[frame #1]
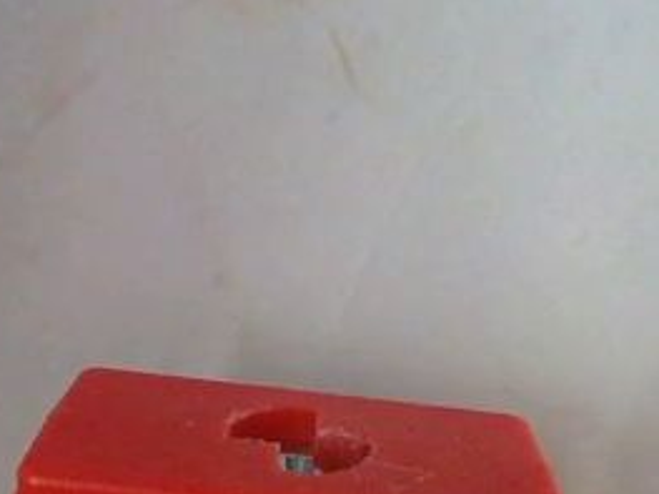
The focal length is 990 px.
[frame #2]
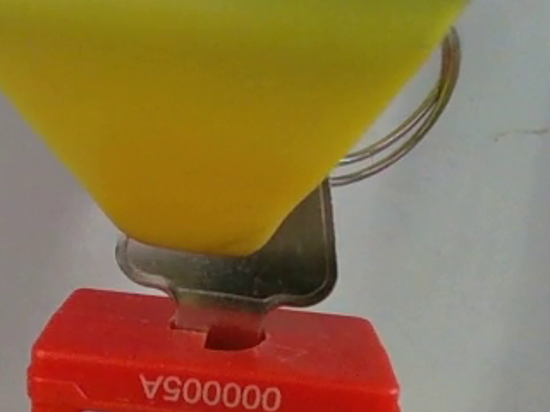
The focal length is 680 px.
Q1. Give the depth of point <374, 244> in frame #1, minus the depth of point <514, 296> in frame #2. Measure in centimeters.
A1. -8.5

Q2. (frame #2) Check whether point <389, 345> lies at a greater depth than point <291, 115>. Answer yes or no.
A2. yes

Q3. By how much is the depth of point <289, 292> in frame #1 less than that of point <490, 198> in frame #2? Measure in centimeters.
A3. 9.1

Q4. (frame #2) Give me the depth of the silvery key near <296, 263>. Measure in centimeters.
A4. 7.6

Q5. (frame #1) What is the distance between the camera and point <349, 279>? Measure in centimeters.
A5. 9.6

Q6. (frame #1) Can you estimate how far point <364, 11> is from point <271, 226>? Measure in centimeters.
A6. 2.1

